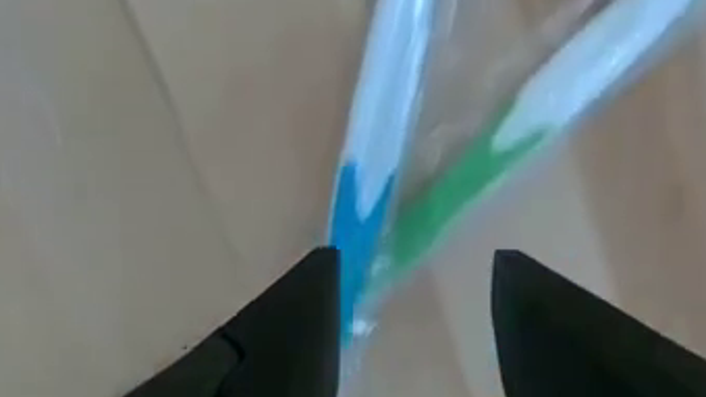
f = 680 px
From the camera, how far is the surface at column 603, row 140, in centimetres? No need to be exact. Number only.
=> 17
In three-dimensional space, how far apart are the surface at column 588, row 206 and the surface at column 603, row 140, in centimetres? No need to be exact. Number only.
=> 2
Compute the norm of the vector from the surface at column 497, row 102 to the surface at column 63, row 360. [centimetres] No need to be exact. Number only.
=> 12
